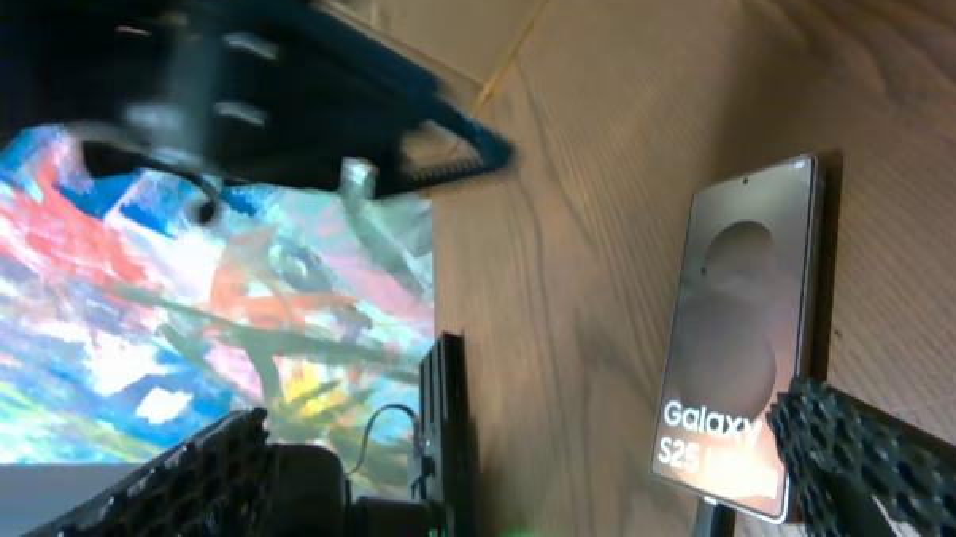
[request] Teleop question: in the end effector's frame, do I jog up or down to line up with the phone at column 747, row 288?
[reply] down
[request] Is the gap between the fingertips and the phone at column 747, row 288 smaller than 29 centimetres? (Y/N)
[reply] Y
